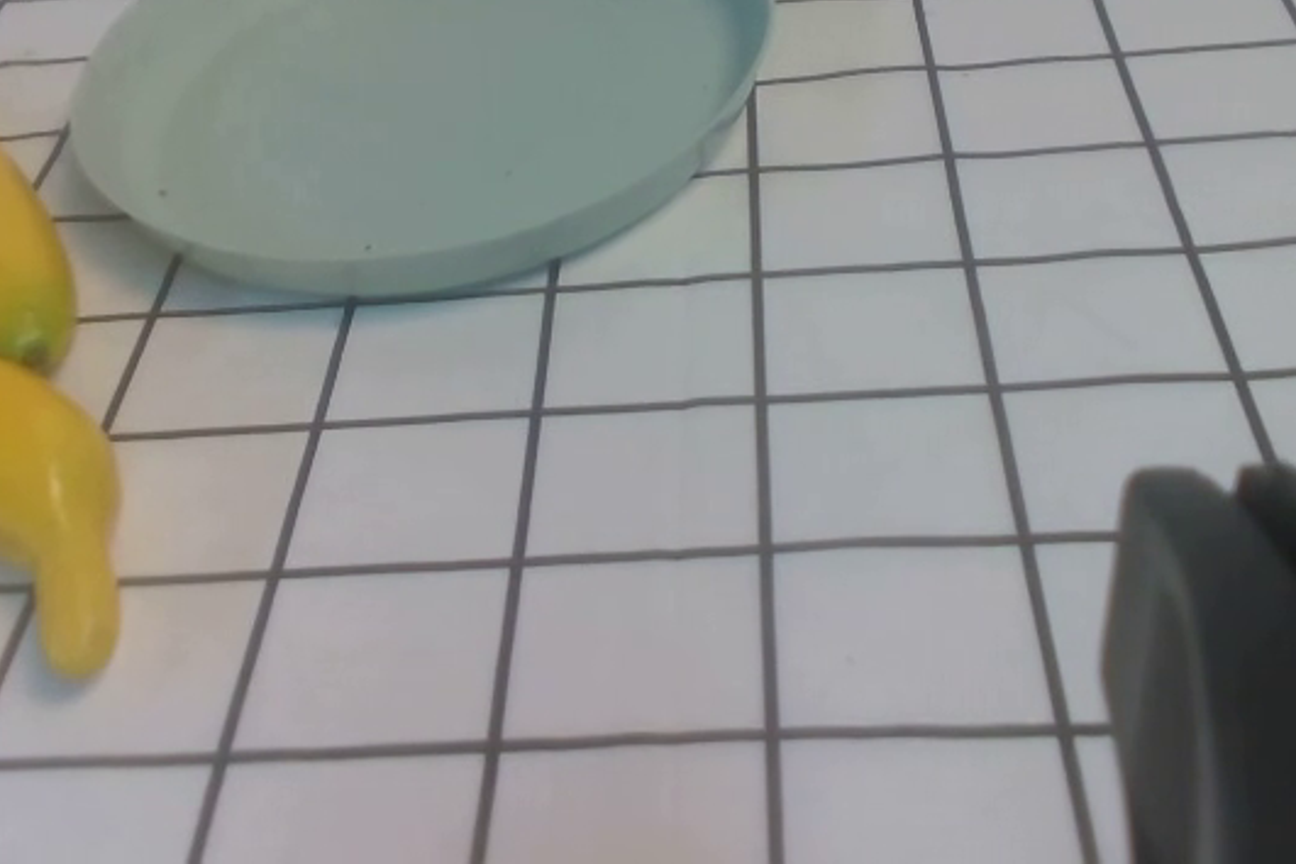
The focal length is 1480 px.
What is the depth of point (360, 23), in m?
0.424
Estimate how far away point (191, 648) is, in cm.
27.4
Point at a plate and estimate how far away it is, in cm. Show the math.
Pixel: (413, 89)
Edges: (80, 167), (770, 8)
Size in the image = sqrt((770 - 80)**2 + (167 - 8)**2) = 708 px
Physical size ~ 17.7 cm
Depth = focal length * physical size / size in the image = 1480 * 17.7 / 708 = 37.0 cm
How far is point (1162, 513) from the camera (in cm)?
10.9
